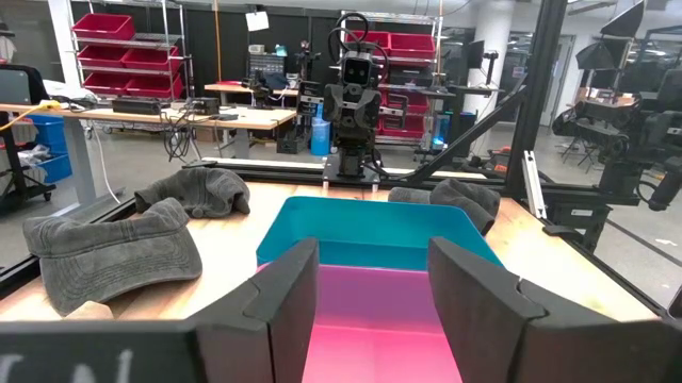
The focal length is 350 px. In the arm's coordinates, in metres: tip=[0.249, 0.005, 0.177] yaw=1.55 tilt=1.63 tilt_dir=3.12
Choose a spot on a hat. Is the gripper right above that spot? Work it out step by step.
Hat: at (108, 259)
Spot straight below the gripper: below the image
Offset right in the image ≈ -0.259 m
Offset up in the image ≈ 0.239 m
Image right, in the arm's axes = (cos(yaw), sin(yaw)) = (cos(1.55), sin(1.55)) = (0.021, 1.000)
Image up, in the arm's axes = (-sin(yaw), cos(yaw)) = (-1.000, 0.021)
Move = offset right × image right + offset up × image up = -0.259 × (0.021, 1.000) + 0.239 × (-1.000, 0.021) = (-0.244, -0.254) m
Target = tip + move = (0.249, 0.005) + (-0.244, -0.254) = (0.005, -0.249) m
Distance to move = √((-0.244)² + (-0.254)²) = 0.352 m
Lined up (within 0.02 m)? 0.352 ≥ 0.02, so no
